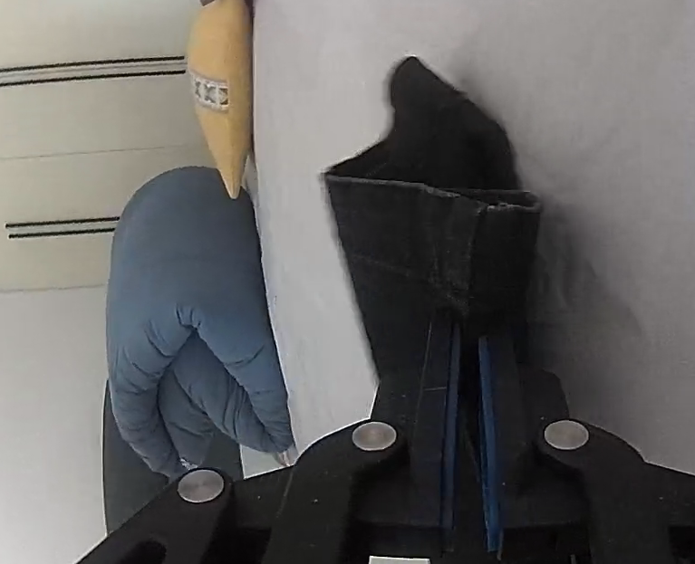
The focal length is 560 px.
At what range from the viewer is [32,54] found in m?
1.839

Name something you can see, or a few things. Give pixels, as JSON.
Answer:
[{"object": "pant leg", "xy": [438, 232]}]

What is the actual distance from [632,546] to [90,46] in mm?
2277

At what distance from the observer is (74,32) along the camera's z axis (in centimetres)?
182.5

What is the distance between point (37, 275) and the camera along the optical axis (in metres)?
2.417

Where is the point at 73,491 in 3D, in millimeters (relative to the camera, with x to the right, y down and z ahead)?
(-1109, 831, 1930)

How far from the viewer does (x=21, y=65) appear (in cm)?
185.0

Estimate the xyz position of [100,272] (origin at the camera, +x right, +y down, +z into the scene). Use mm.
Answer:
(-1165, -14, 2457)

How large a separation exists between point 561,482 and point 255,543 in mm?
47

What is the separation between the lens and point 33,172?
2122mm

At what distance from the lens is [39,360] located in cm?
232.6

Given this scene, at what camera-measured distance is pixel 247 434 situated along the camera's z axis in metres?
1.007

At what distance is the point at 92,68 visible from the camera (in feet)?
6.285
